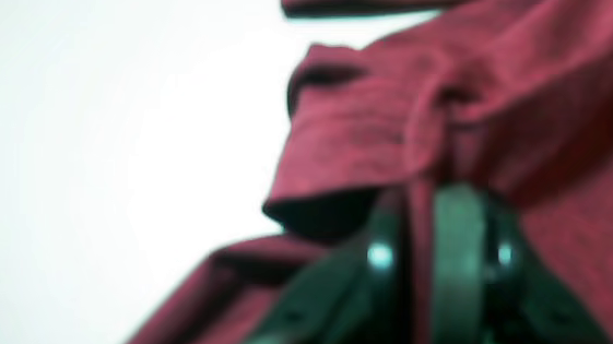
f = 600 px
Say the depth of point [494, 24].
146 mm
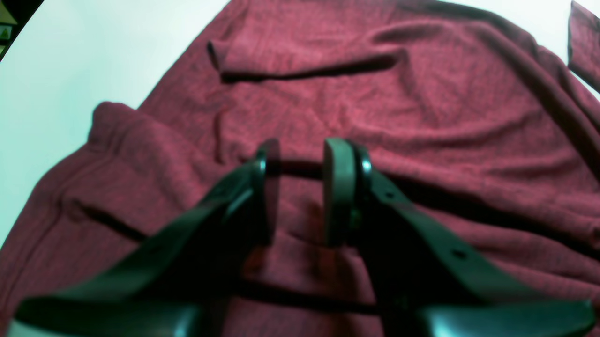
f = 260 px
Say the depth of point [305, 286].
124 mm
